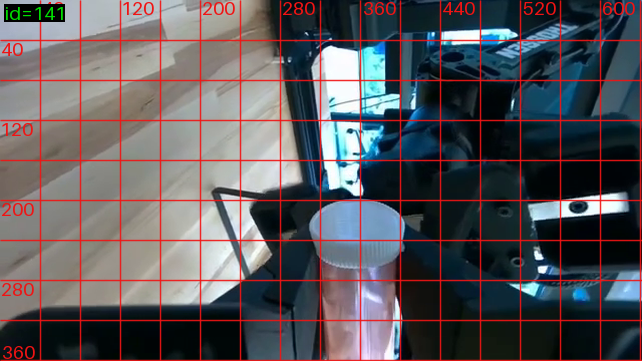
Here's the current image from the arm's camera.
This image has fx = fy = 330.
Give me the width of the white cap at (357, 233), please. About 2.5 centimeters.
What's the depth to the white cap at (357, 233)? About 8.7 centimeters.
